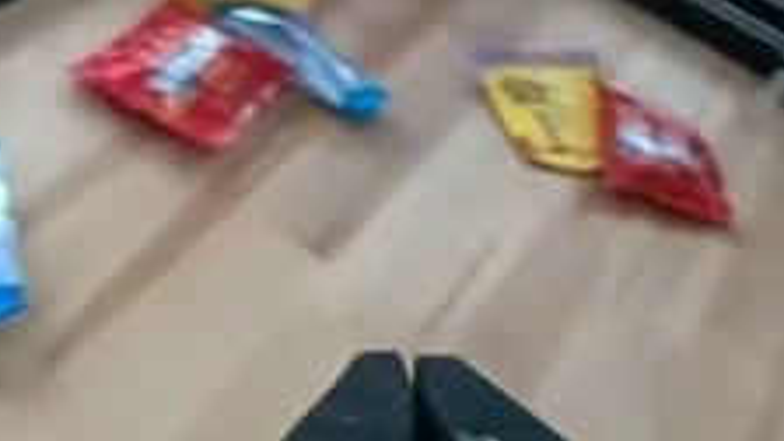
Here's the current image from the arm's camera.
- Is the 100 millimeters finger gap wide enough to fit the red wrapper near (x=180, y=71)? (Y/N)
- Y
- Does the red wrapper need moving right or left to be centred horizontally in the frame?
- right
